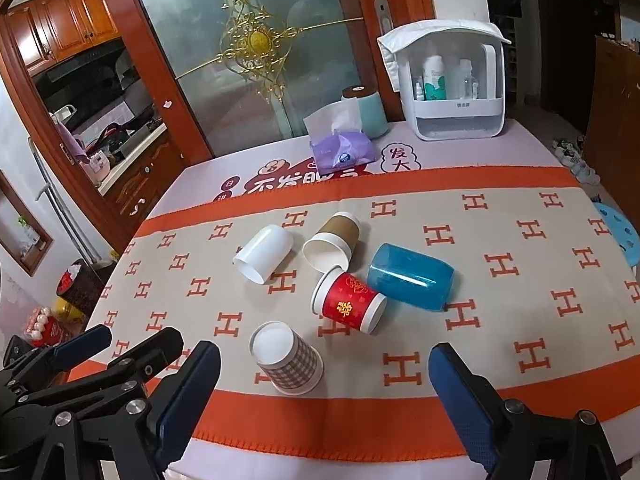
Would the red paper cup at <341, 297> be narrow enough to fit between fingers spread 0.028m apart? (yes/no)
No
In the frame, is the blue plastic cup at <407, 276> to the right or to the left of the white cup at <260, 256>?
right
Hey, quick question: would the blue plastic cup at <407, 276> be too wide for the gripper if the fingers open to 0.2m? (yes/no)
No
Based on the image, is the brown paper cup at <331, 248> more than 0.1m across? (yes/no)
No
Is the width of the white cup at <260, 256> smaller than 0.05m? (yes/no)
No
